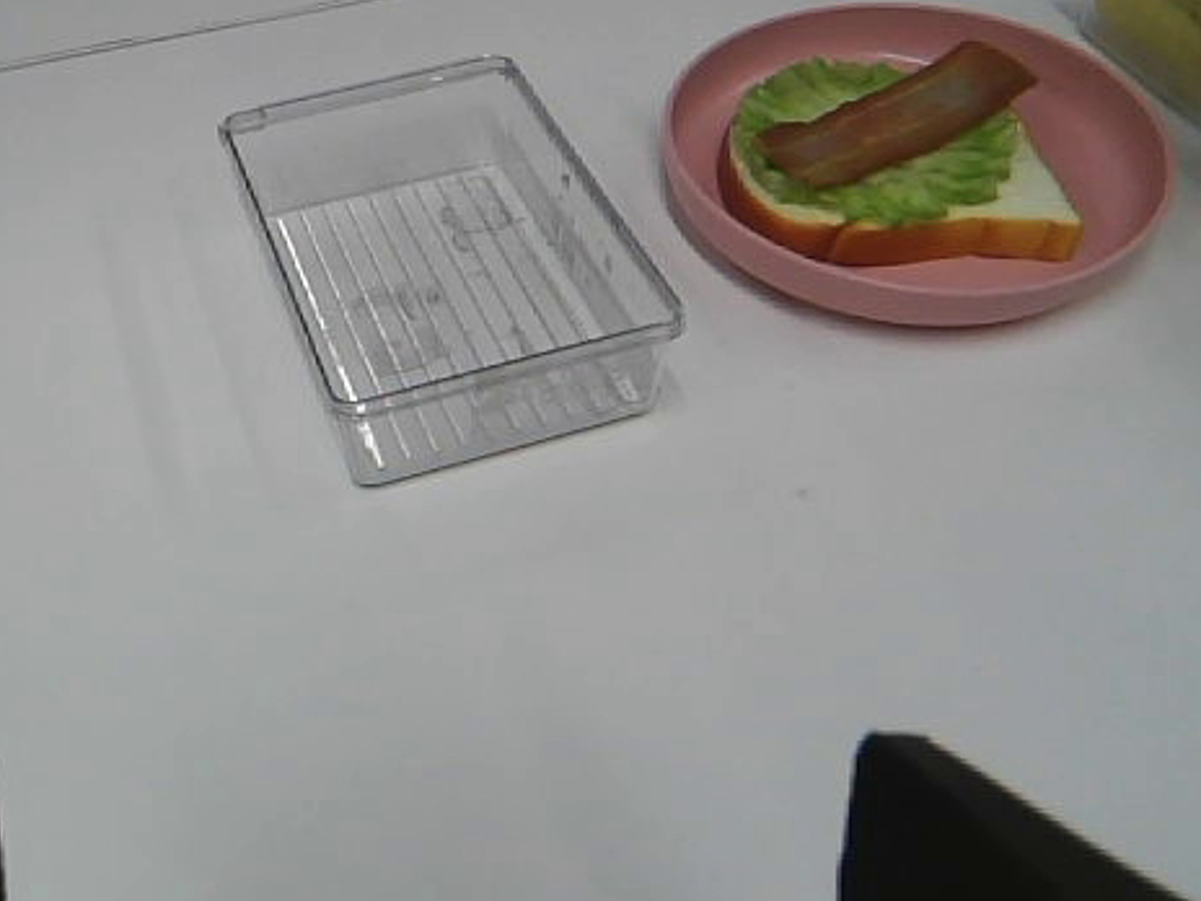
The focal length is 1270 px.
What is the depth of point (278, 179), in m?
0.575
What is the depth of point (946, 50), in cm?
61.2
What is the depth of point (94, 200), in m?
0.593
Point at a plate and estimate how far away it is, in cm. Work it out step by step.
Position in the image: (1103, 138)
Edge pixels: (666, 165), (1173, 165)
Size in the image = 1173 - 666 = 507 px
Physical size ≈ 20.3 cm
Distance = focal length * physical size / size in the image = 1270 * 20.3 / 507 = 50.9 cm
